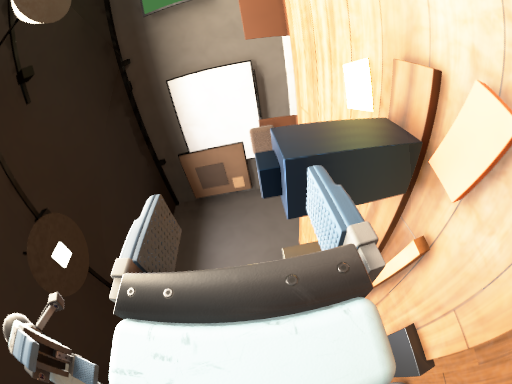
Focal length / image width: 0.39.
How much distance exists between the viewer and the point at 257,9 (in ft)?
4.609

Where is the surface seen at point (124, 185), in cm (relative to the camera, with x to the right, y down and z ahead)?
(-226.5, -11.2, 289.0)

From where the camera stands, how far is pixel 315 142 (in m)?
0.236

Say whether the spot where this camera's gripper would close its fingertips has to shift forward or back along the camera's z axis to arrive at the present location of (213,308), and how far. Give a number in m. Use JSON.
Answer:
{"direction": "back", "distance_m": 0.077}

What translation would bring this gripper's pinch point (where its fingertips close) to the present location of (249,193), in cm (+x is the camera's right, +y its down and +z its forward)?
(-15.0, 3.1, 481.7)

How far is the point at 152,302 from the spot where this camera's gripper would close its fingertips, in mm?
85

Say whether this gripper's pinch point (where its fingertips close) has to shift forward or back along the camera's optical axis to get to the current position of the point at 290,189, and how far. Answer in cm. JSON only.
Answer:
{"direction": "forward", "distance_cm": 11.2}

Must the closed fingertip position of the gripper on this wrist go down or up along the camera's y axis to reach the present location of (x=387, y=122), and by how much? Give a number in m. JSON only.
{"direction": "up", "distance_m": 0.124}

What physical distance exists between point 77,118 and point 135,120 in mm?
1667

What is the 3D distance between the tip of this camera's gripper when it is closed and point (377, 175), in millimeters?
217

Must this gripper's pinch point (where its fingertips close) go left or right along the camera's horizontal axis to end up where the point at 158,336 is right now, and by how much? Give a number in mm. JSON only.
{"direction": "left", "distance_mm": 18}

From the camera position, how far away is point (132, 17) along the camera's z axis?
2137 mm

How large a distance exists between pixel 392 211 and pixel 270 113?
3862 millimetres

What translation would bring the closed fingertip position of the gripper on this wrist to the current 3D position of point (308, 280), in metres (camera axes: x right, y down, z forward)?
(0.030, 0.021, -0.073)

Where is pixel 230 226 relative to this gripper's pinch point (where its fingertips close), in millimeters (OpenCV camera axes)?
(-537, 736, 4064)

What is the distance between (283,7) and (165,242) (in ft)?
7.703

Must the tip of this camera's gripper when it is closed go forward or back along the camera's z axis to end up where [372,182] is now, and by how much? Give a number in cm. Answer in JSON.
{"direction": "forward", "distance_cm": 11.8}

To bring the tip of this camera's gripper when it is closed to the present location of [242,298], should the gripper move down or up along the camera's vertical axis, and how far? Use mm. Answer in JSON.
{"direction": "down", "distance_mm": 27}

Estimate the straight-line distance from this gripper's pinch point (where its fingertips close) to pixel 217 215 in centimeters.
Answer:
449.8

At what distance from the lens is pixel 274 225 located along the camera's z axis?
4.043 m
